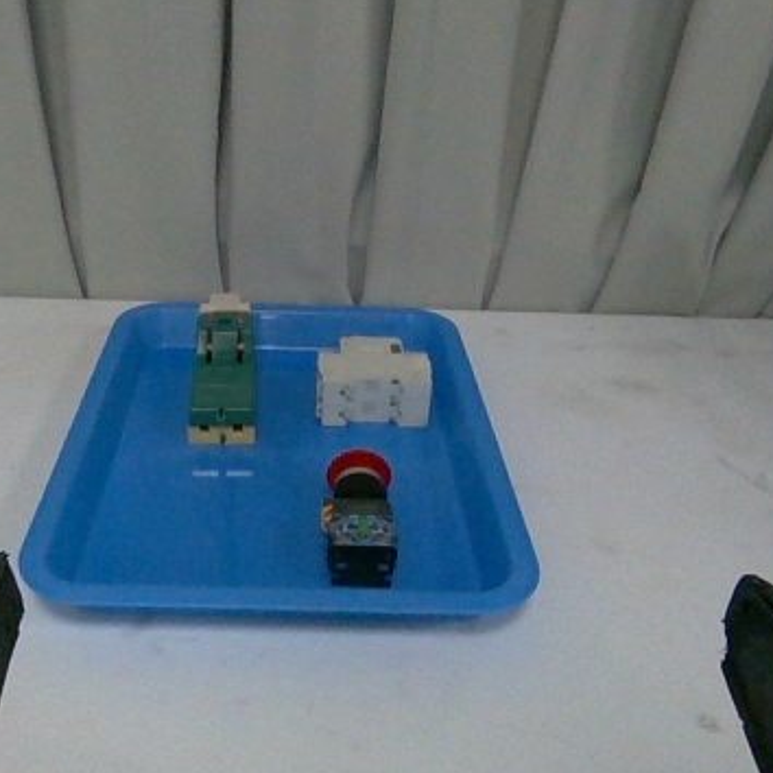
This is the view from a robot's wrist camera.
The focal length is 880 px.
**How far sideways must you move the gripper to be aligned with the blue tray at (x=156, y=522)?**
8 centimeters left

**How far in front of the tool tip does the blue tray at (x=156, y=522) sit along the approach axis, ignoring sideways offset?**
~32 centimeters

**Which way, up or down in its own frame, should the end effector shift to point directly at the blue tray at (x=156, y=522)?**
down

